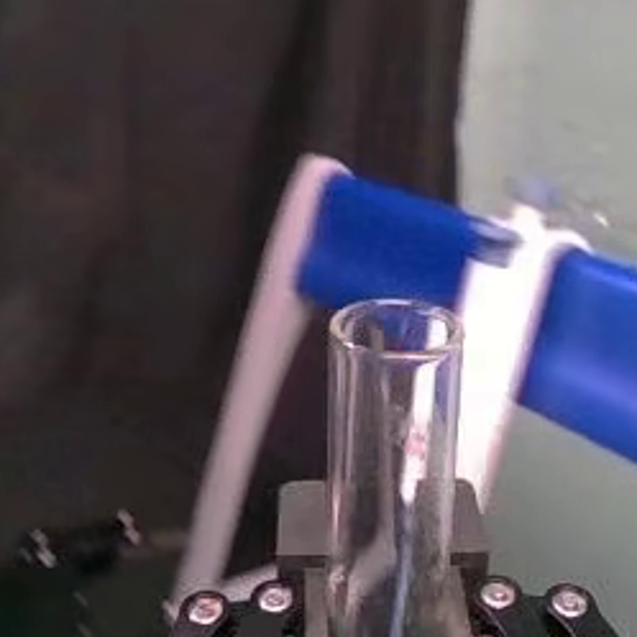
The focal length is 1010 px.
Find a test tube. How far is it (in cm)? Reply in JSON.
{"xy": [400, 633], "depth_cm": 13.5}
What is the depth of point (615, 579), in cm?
92.1
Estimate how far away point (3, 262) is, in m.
0.831
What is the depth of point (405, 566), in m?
0.134
